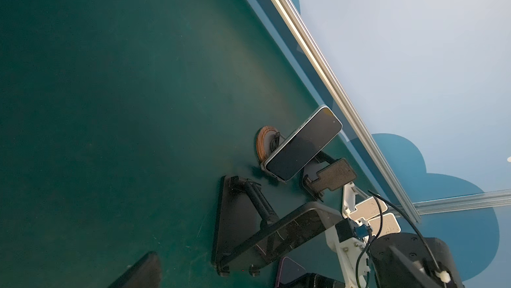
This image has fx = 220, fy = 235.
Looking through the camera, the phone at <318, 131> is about 14.6 inches away.
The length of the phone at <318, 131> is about 5.7 inches.
